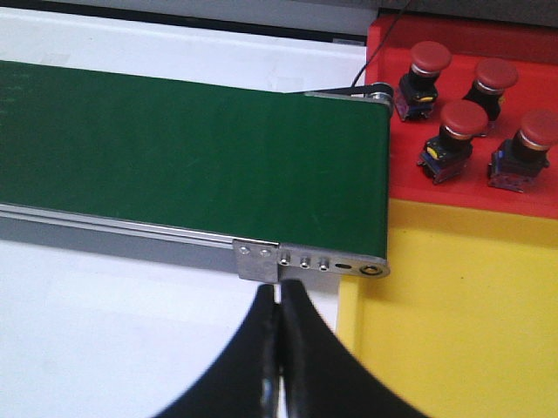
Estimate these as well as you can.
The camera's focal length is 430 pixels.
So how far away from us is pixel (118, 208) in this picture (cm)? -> Looks like 32.0 centimetres.
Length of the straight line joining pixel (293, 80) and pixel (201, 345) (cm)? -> Around 30.7 centimetres, point to point.
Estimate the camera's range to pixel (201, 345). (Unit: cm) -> The camera is 33.8 centimetres from pixel (201, 345).
